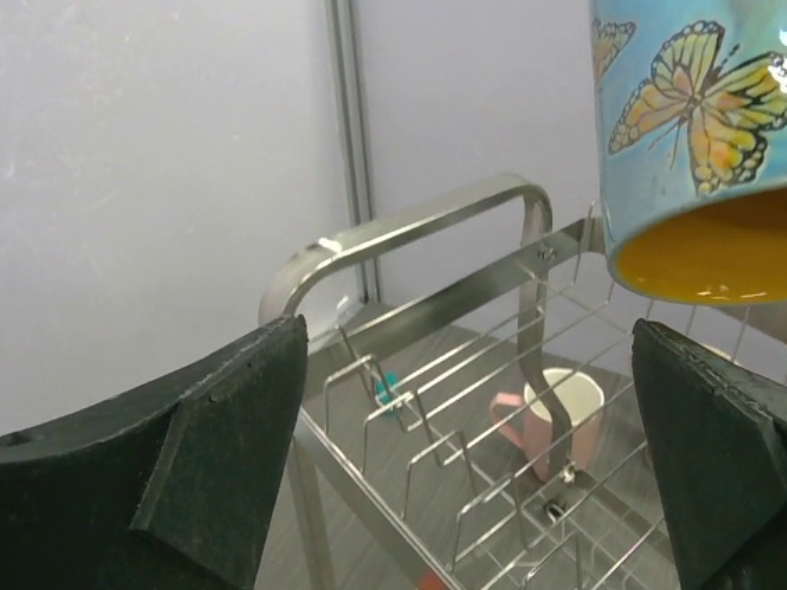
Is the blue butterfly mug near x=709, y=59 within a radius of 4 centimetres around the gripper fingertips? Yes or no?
No
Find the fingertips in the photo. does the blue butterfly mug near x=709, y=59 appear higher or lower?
Higher
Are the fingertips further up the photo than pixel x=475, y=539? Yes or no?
Yes
